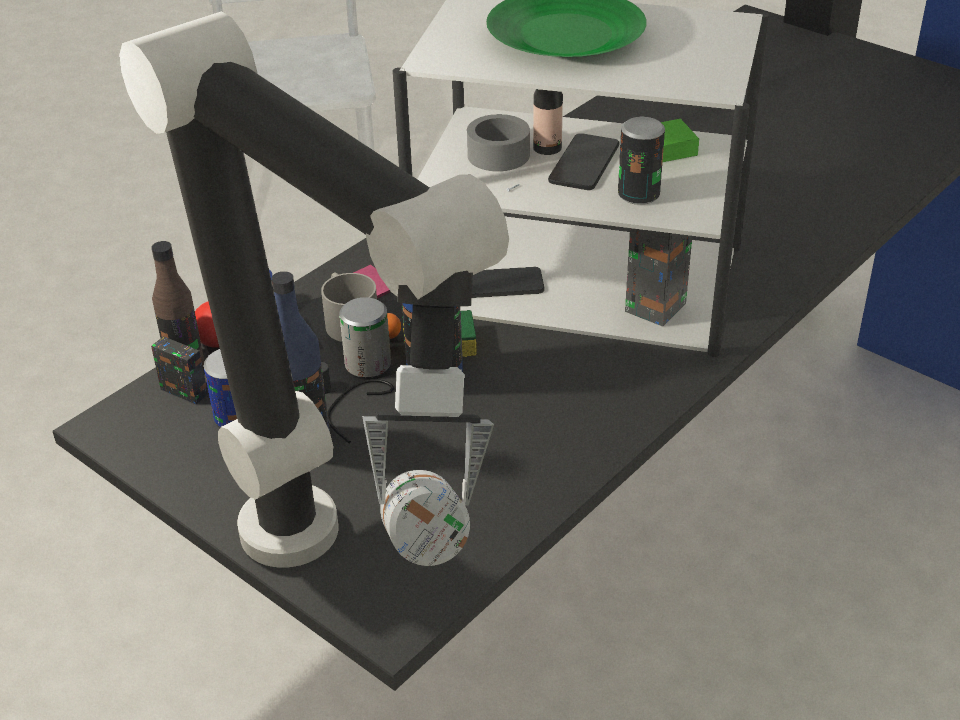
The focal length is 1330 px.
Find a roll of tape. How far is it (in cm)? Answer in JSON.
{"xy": [498, 142], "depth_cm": 213.1}
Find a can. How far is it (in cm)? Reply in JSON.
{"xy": [365, 337], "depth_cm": 204.9}
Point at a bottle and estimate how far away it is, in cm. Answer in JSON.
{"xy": [547, 121], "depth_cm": 215.2}
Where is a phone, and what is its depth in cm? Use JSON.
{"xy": [584, 161], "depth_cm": 215.6}
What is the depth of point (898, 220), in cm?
242.6
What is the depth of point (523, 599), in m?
2.812
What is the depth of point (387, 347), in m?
2.091
